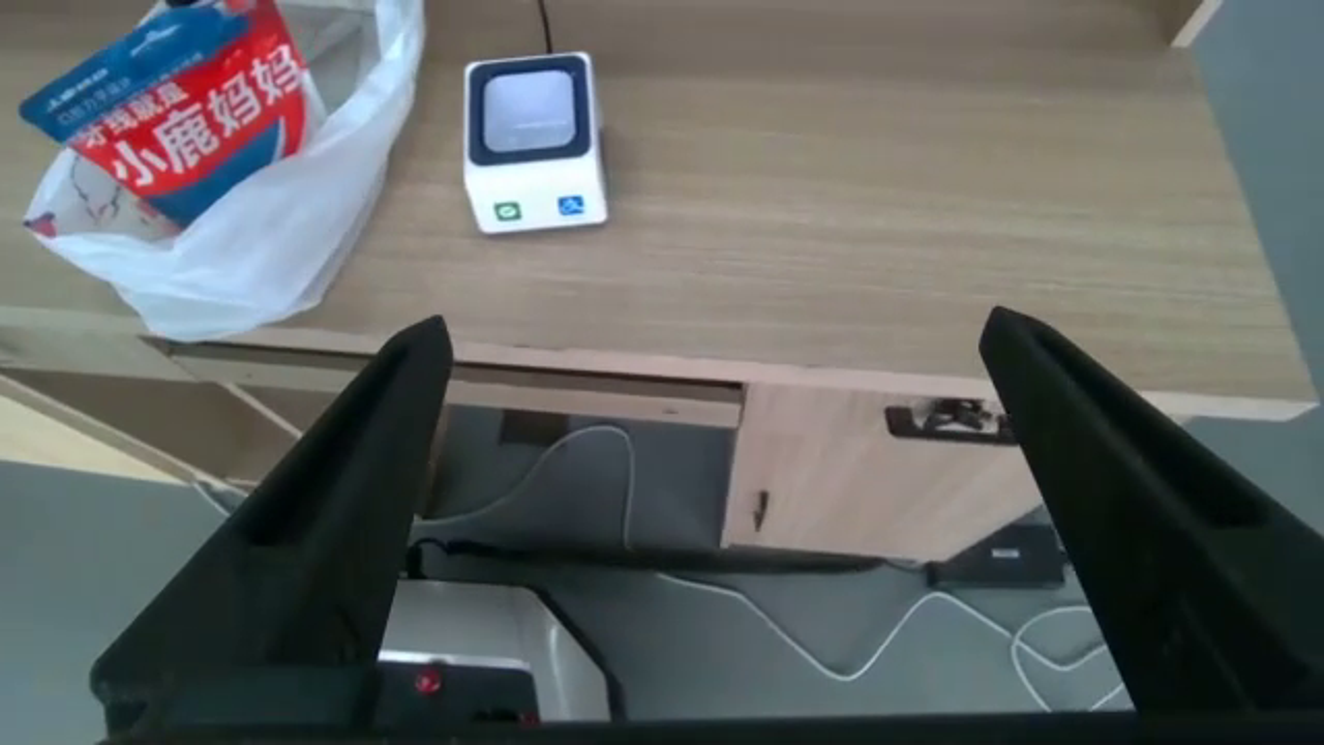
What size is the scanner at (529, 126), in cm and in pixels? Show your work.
Real span ≈ 12.0 cm
Edges: (524, 58), (539, 229)
Span in the image = √((539 − 524)² + (229 − 58)²) = 172 px
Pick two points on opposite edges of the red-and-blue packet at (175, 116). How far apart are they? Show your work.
Real span ≈ 13.6 cm
Edges: (98, 167), (293, 41)
Span in the image = √((293 − 98)² + (167 − 41)²) = 232 px
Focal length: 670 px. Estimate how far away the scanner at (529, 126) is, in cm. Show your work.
Depth = focal length × real span / span in the image = 670 × 12.0 / 172 = 46.7 cm
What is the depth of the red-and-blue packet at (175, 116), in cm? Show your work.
Depth = focal length × real span / span in the image = 670 × 13.6 / 232 = 39.3 cm
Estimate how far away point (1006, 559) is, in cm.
102.1
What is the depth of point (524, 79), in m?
0.47
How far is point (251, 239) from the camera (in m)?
0.41
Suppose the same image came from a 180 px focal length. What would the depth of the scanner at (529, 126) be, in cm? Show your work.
Depth = focal length × real span / span in the image = 180 × 12.0 / 172 = 12.6 cm
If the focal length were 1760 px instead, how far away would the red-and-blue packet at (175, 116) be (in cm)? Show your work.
Depth = focal length × real span / span in the image = 1760 × 13.6 / 232 = 103.2 cm
